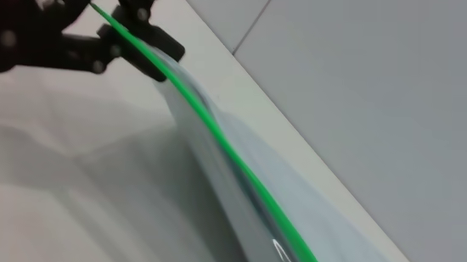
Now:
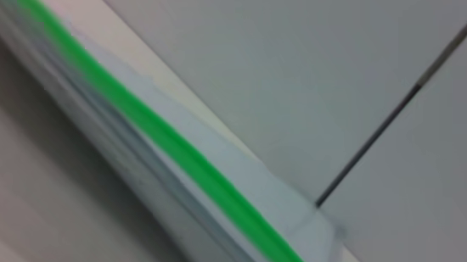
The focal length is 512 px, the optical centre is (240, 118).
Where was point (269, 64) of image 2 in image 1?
out of view
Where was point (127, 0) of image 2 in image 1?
[319, 130]
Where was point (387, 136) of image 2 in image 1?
out of view
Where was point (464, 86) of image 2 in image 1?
out of view
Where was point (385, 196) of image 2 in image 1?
out of view
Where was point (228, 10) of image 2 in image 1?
[433, 157]
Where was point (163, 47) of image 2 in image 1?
[353, 182]
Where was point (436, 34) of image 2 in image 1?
out of view
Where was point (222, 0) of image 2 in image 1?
[426, 145]
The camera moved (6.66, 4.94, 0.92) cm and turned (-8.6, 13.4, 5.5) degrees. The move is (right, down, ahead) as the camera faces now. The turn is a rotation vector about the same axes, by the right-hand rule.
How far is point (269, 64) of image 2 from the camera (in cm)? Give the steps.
Same point in image 1: out of view, so can't triangulate
Estimated depth ≈ 43.1 cm
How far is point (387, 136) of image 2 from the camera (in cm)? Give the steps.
Same point in image 1: out of view, so can't triangulate
Estimated depth ≈ 37.8 cm
